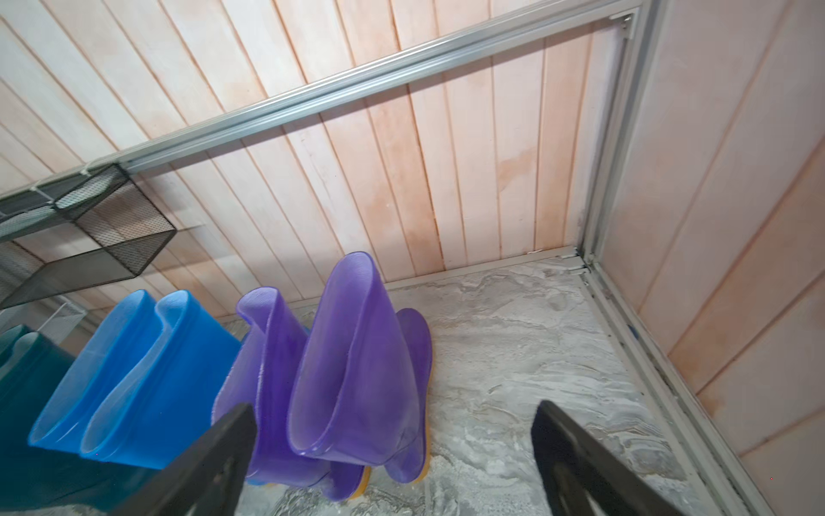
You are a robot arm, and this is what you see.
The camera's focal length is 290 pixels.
Q1. How far must you still advance to be level with the purple boot located at (359,393), in cm?
A1. approximately 9.0 cm

Q2. For the next grasp on the purple boot located at (359,393), shift left or shift right?
A2. left

